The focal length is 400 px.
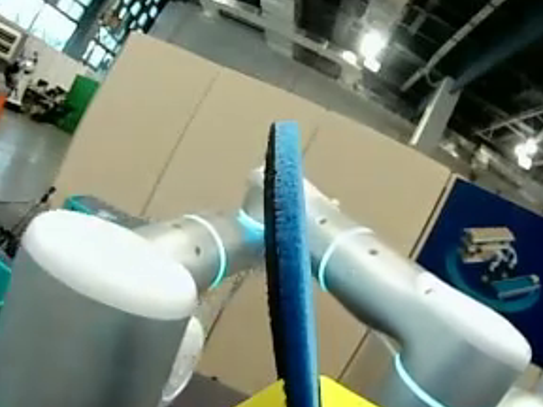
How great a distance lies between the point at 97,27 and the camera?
7.707 meters

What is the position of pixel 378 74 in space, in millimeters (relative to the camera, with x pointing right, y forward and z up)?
(2189, 7878, 2745)

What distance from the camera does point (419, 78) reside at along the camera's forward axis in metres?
7.513

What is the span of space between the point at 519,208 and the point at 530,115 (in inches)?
257.60

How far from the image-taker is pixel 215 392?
0.996 metres

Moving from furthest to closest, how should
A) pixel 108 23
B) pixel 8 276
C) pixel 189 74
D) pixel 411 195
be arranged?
pixel 108 23, pixel 189 74, pixel 411 195, pixel 8 276

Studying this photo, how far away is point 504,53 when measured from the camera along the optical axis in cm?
521.9

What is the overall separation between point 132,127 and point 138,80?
1.083 feet

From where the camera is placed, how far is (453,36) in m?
6.252

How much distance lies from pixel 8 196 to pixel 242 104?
2839mm

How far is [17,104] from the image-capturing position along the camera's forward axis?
6822 mm

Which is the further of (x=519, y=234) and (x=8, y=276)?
(x=519, y=234)

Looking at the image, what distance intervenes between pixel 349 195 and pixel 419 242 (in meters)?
0.468

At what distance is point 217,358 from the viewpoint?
7.513 feet

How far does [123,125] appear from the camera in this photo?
2.507 metres

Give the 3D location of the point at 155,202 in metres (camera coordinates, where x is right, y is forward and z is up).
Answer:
(-0.739, 2.466, 0.011)

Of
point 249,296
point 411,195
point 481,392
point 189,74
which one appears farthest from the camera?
point 189,74

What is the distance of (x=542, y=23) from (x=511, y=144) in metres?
3.936

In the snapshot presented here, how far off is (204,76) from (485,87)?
21.468 feet

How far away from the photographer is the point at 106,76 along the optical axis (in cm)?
253.6

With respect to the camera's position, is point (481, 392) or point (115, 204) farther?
point (115, 204)

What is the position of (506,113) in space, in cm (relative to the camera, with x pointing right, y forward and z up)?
(481.4, 710.8, 194.2)

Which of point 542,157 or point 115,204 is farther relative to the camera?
point 542,157
